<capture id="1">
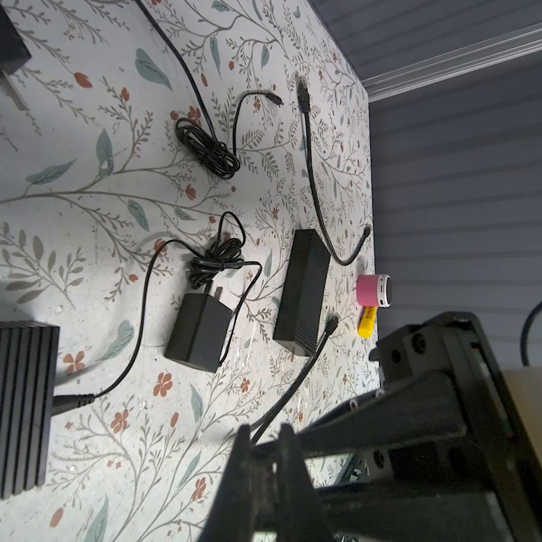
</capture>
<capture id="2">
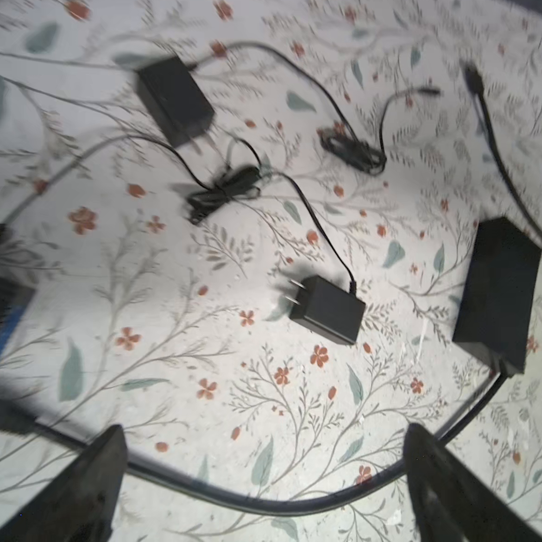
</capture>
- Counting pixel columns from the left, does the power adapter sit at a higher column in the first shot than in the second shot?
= no
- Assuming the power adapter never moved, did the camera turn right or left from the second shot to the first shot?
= right
